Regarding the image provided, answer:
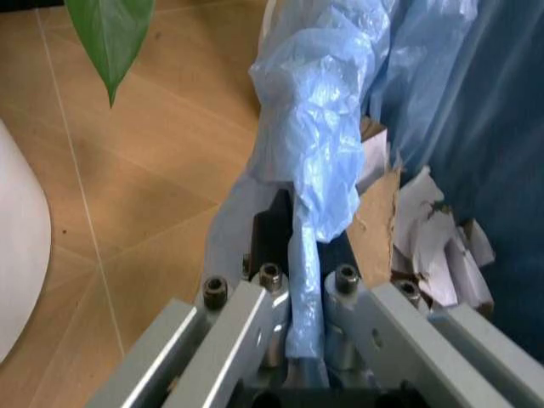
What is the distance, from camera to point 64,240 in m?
0.41

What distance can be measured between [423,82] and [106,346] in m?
0.43

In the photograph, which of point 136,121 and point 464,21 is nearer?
point 464,21

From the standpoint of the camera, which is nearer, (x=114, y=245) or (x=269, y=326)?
(x=269, y=326)

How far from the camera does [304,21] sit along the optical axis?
0.12 meters

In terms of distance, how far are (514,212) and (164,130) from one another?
50.0cm

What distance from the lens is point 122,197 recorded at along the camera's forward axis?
449 millimetres

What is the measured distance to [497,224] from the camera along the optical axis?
198mm

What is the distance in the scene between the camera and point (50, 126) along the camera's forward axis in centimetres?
45.8

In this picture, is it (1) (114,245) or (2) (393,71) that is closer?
(2) (393,71)

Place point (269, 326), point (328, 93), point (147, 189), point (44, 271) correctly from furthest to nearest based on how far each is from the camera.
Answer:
1. point (147, 189)
2. point (44, 271)
3. point (328, 93)
4. point (269, 326)

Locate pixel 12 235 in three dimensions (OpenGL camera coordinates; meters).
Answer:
(-0.278, -0.024, -0.295)

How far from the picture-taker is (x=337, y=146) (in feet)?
0.36

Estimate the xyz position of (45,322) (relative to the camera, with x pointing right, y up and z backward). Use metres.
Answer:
(-0.298, -0.117, -0.364)

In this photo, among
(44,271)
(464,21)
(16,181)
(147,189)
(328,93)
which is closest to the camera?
(328,93)

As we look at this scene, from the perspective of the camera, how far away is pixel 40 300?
14.61 inches

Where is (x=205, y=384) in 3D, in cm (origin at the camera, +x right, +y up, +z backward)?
(-1.4, -3.0, -6.1)

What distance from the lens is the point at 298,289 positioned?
9.3cm

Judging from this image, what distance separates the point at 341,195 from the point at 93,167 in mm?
470

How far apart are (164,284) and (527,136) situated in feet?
1.40

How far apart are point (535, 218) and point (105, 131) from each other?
0.56 meters

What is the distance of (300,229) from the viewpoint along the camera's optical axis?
0.10 m

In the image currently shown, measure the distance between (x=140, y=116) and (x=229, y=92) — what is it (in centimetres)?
18.1
